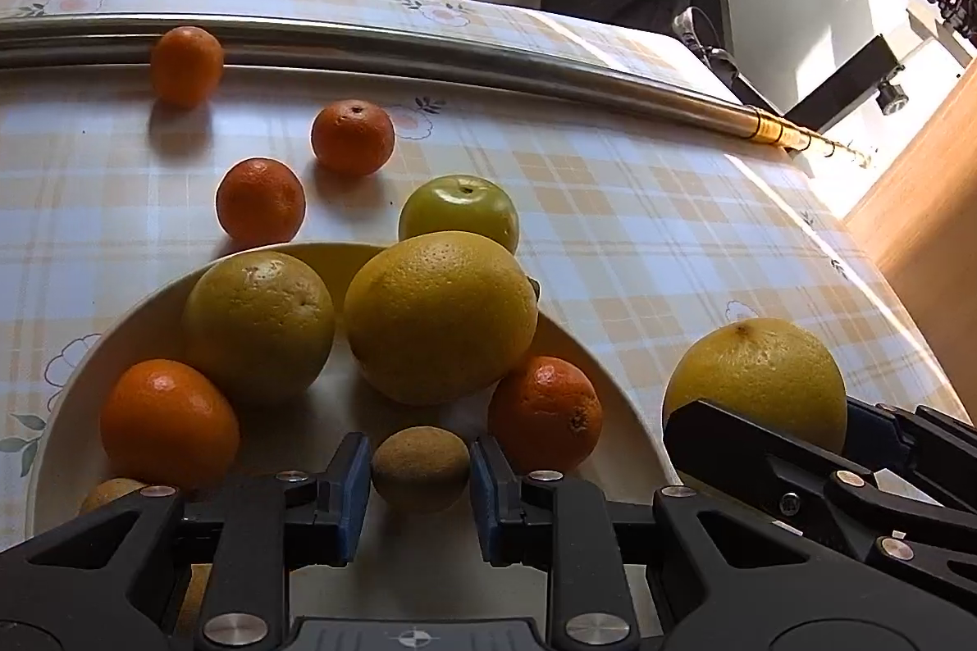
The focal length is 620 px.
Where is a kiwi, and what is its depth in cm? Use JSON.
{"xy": [420, 465], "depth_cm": 13.4}
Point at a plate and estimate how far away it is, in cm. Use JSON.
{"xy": [420, 568], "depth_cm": 17.4}
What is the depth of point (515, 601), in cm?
17.6
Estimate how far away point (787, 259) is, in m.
0.367
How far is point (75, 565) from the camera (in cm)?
7.4
